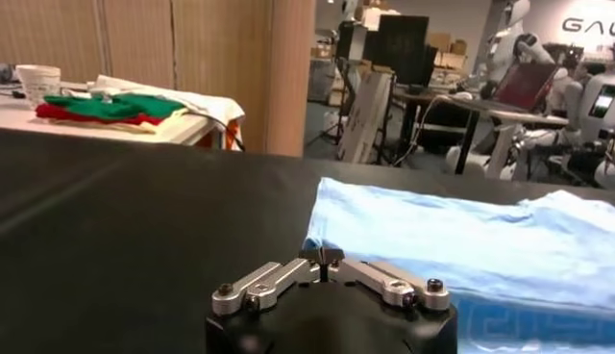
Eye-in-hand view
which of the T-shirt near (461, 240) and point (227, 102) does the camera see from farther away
point (227, 102)
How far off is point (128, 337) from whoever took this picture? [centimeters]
~21.4cm
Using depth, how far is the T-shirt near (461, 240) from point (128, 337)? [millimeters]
~332mm
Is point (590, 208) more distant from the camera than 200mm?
yes
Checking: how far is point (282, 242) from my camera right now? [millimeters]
~332mm
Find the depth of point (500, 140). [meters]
~1.653m
